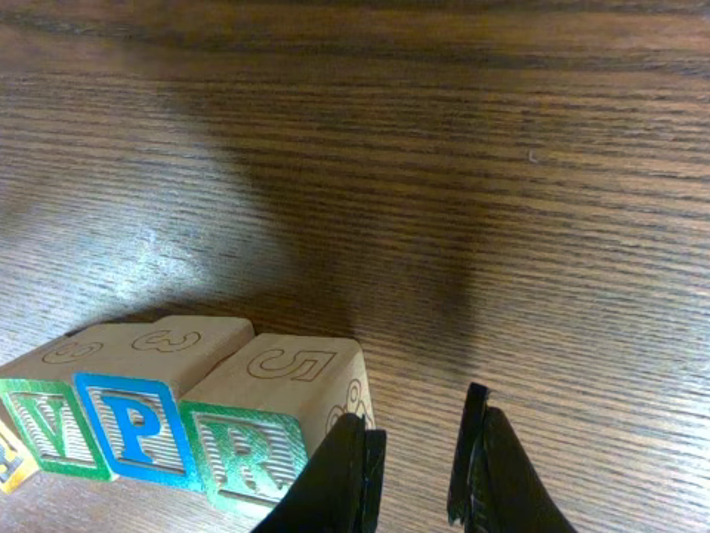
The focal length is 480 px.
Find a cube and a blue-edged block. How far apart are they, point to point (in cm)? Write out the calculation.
Cube: at (261, 412), depth ≈ 9.3 cm
Blue-edged block: at (129, 401), depth ≈ 10.6 cm
Difference in the image plane ≈ 3.3 cm
Depth difference = 10.6 − 9.3 = 1.3 cm
Straight-line distance = √(difference in the image plane² + depth difference²) = √(3.3² + 1.3²) = 3.5 cm
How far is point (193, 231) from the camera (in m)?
0.123
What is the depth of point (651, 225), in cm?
8.6
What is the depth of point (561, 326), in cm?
9.8
